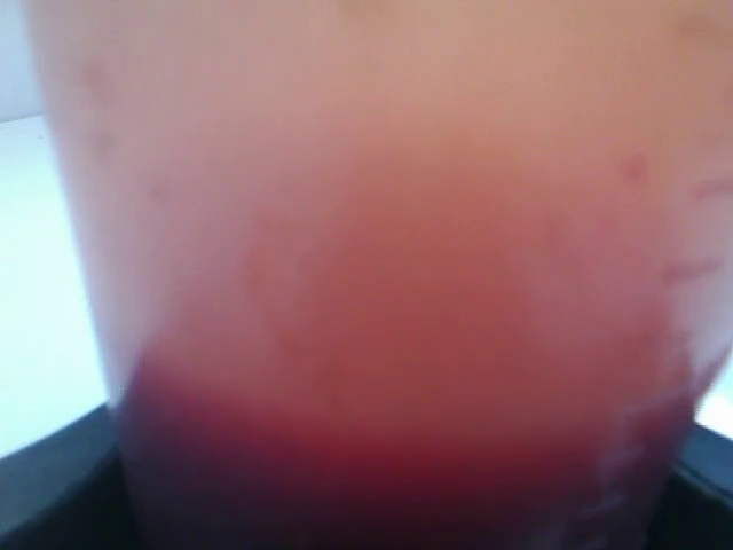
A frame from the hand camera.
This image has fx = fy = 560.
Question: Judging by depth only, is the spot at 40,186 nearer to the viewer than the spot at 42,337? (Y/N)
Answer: N

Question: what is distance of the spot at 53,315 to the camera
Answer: Depth: 181 mm.

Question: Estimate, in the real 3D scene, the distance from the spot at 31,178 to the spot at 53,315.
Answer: Close to 103 mm.

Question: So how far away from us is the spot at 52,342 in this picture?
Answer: That's 171 mm.

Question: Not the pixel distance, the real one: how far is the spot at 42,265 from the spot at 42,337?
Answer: 40 mm or so.

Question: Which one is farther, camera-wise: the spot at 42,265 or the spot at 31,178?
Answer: Probably the spot at 31,178.

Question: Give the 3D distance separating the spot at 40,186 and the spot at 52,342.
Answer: roughly 107 mm

